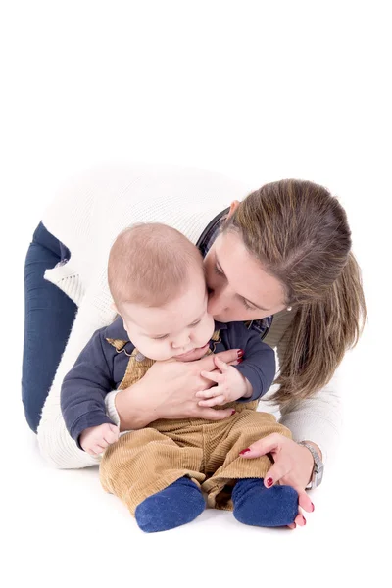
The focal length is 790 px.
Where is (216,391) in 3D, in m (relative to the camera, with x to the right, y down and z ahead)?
(0.05, 0.27, 2.17)

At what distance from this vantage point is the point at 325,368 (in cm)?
258

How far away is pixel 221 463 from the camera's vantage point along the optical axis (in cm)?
223

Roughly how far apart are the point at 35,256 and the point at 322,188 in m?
1.67

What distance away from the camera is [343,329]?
255 centimetres

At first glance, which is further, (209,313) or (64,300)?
(64,300)

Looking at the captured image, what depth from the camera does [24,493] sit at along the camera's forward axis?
238 cm

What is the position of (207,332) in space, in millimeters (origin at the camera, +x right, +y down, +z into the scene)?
(31, 105, 2160)

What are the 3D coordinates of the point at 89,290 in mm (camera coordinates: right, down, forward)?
(-356, -11, 2656)

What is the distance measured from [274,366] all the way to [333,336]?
0.33 metres

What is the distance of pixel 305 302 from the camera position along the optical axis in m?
2.18

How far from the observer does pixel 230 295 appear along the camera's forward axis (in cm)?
208

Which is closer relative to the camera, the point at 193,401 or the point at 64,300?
the point at 193,401

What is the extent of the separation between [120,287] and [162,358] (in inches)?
10.7

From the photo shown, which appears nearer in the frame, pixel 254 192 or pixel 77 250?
pixel 254 192

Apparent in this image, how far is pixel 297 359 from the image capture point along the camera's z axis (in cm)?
260

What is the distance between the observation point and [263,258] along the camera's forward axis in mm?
2000

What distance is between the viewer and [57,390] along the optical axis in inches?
98.9

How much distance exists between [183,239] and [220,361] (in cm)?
39

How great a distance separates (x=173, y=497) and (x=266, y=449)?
278mm

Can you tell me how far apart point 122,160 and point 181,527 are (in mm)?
1646
